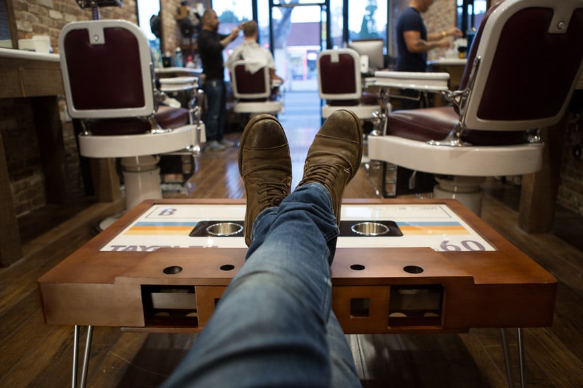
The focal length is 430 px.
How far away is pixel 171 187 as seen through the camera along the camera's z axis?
117 inches

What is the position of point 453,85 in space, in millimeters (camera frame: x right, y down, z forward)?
(1168, -781, 3103)

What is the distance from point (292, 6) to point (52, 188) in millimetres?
6125

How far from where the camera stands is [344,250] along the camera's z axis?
0.99 meters

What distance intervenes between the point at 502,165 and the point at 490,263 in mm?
717

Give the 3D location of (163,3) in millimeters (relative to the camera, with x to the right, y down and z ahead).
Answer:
(-1645, -2453, 5526)

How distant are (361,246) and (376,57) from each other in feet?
15.7

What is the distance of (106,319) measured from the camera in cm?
85

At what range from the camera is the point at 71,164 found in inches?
120

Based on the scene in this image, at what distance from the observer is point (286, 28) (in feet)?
28.1

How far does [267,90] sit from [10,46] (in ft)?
8.82

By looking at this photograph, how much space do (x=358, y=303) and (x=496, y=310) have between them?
0.86ft

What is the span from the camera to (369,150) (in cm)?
192

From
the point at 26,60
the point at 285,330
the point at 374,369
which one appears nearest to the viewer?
the point at 285,330

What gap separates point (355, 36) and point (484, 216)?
21.3 ft

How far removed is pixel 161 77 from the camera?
13.4ft

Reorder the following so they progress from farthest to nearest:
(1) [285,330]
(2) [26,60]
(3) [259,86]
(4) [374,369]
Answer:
(3) [259,86], (2) [26,60], (4) [374,369], (1) [285,330]

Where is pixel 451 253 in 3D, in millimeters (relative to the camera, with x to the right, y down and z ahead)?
(381, 141, 1023)

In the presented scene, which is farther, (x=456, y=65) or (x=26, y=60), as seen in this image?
(x=456, y=65)

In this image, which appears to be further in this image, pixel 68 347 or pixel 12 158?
pixel 12 158

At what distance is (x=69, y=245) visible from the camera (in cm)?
210

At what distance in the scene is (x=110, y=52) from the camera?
6.09 feet

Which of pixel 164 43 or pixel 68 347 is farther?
pixel 164 43
